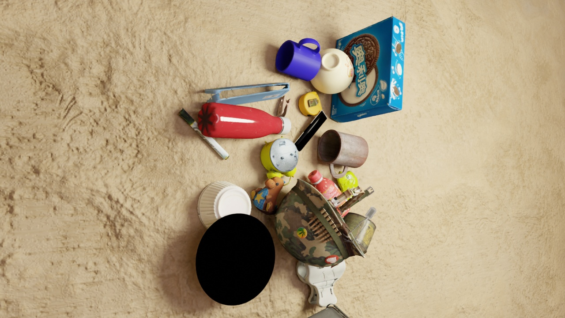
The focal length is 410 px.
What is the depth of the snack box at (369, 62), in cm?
106.6
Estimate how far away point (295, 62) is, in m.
0.961
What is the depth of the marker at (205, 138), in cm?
88.1
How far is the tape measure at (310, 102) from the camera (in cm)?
105.4
